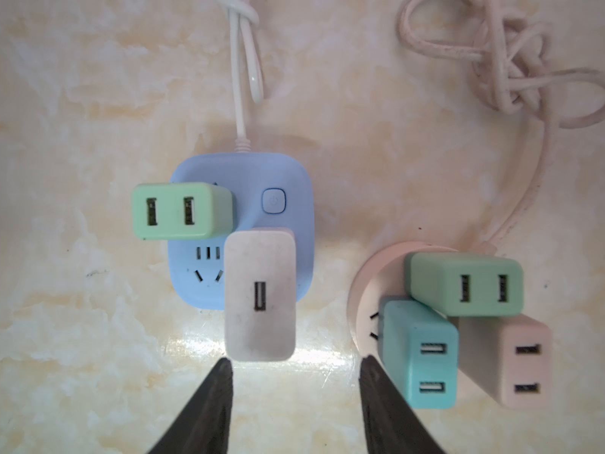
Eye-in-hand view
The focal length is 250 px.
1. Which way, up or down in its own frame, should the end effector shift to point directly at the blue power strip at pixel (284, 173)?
Shift up.
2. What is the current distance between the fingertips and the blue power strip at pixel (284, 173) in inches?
I estimate 4.4 inches.
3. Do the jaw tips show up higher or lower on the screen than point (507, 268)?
In the photo, the jaw tips appear lower than point (507, 268).
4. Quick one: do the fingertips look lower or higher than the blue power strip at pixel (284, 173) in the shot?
The fingertips are lower in the shot.
